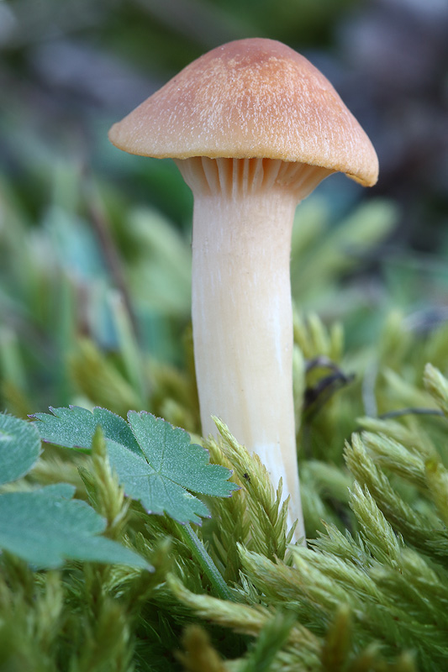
Estimate, in the real 3D scene, the distance from the mushroom cap at (250, 113) to the white stem at (248, 306). A rough figure will do. Reply in plain English. distance from the mushroom cap at (250, 113) to the white stem at (248, 306) is roughly 1 in
Estimate the distance between the camera and the spot at pixel (202, 181). A rough figure will do. Reply in plain English. As far as I can tell, the spot at pixel (202, 181) is 5 in from the camera.
How far do you reckon the leaf stem at (206, 562) is from the mushroom at (247, 223)? A rough figure will do. Reply in plain English. distance from the leaf stem at (206, 562) to the mushroom at (247, 223) is roughly 2 in
Please determine how far apart the spot at pixel (270, 55) and the green leaf at (145, 459) are. A rough figure will do. Reply in plain English. From the spot at pixel (270, 55) to the green leaf at (145, 459) it is 2 in.
camera to the white stem at (248, 306) distance pls
A rough figure will do. Reply in plain English. As far as I can tell, the white stem at (248, 306) is 5 in from the camera.
